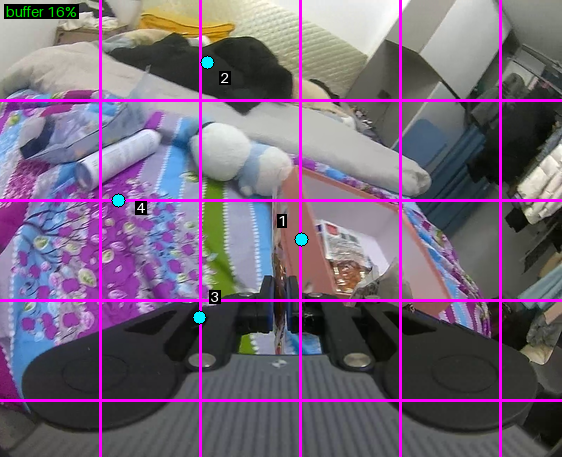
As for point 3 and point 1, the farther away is point 1.
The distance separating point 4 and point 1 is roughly 0.32m.
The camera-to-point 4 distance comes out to 0.39m.
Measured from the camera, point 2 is 0.72m away.
